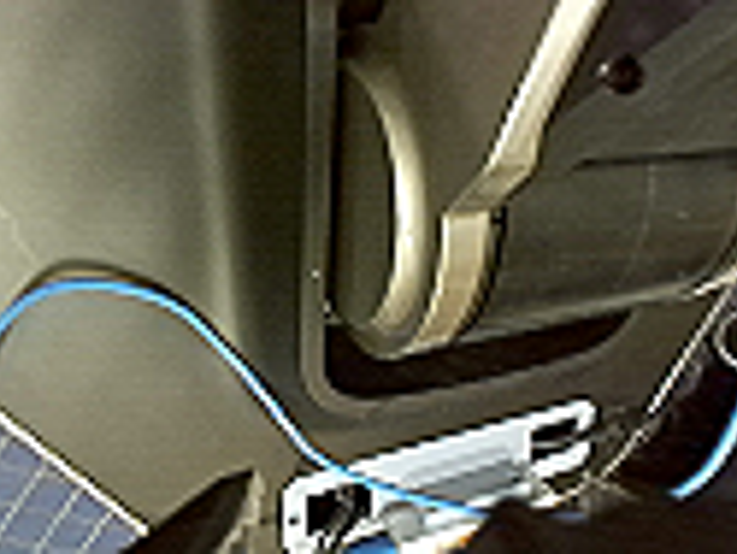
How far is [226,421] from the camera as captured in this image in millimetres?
254

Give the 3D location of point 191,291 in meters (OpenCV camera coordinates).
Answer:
(-0.077, 0.006, 0.226)

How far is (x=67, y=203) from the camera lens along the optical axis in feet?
0.64

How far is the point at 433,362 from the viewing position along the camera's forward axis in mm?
289

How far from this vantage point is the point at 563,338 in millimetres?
319

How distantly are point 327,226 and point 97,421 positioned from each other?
135 millimetres

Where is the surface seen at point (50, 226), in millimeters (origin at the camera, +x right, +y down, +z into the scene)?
(-123, -19, 196)

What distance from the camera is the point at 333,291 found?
22.6cm

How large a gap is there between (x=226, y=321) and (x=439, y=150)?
128 millimetres

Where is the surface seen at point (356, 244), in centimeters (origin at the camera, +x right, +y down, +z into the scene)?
(-0.5, -1.2, 20.1)

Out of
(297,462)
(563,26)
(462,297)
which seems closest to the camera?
(563,26)

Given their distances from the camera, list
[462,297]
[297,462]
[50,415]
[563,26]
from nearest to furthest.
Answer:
[563,26] → [462,297] → [50,415] → [297,462]

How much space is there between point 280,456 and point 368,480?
0.05 metres

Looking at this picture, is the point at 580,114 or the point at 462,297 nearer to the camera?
the point at 580,114

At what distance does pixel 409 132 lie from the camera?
167 millimetres

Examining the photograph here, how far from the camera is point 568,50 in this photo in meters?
0.13

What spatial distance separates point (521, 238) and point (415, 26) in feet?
0.24

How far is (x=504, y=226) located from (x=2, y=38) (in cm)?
18.0

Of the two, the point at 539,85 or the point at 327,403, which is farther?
the point at 327,403

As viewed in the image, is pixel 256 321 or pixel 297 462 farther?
pixel 297 462

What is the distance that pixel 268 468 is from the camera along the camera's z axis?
27.4 centimetres

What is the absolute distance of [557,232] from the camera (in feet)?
0.58

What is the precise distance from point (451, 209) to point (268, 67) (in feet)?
0.29
